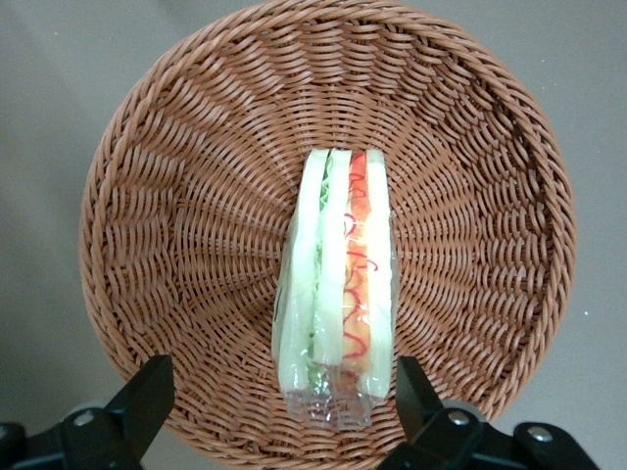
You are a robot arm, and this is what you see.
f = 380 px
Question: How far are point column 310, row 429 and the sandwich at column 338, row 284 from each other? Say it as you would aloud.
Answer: thirteen centimetres

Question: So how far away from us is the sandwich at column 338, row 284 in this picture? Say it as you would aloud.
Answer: eighteen centimetres

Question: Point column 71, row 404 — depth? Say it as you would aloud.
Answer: twenty-eight centimetres

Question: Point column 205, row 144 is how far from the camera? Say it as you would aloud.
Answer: twenty-five centimetres

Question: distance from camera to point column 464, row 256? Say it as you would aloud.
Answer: twenty-seven centimetres

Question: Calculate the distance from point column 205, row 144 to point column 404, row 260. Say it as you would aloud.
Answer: sixteen centimetres

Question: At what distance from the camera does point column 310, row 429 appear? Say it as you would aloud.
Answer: twenty-six centimetres

